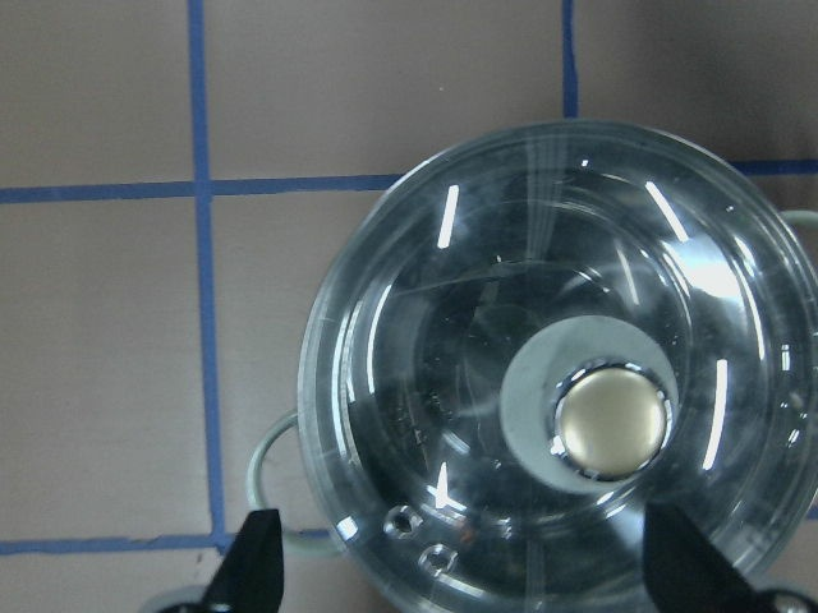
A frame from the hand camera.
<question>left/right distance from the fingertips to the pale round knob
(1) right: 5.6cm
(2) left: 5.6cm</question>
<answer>(1)</answer>
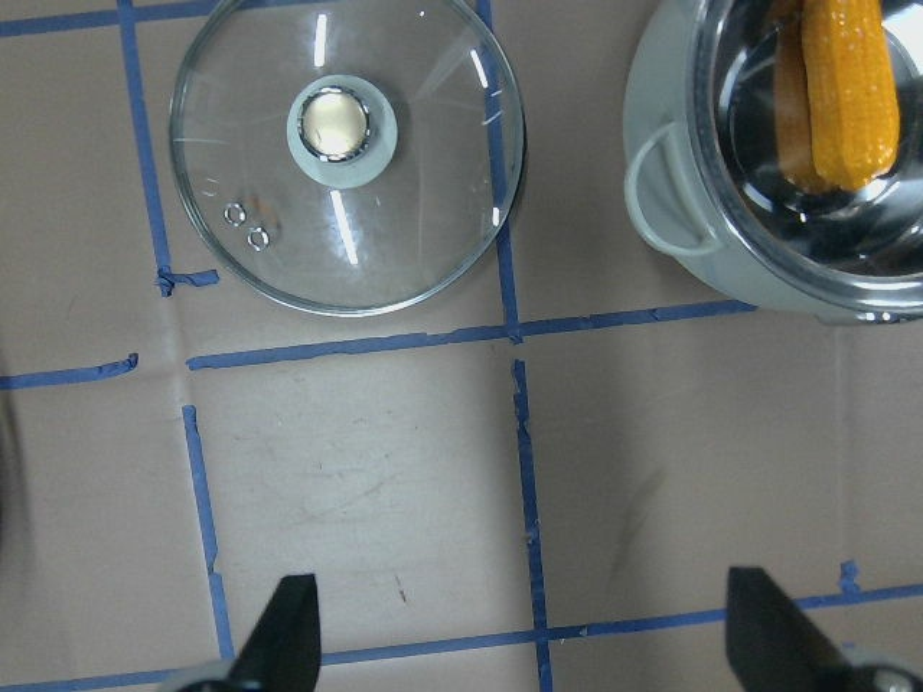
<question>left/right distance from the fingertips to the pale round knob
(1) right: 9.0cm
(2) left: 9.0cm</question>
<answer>(2)</answer>
